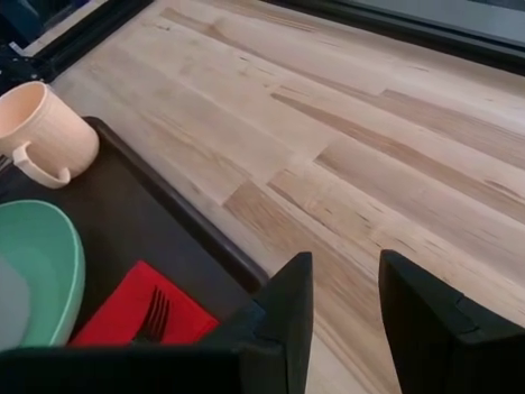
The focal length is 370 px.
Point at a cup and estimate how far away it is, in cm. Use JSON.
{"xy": [29, 127], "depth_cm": 36.7}
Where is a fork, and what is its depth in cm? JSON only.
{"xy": [152, 330], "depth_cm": 29.6}
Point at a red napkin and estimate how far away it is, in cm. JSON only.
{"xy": [112, 326], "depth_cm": 30.9}
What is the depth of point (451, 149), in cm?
31.8
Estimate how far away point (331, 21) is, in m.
0.471
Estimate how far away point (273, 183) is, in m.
0.354
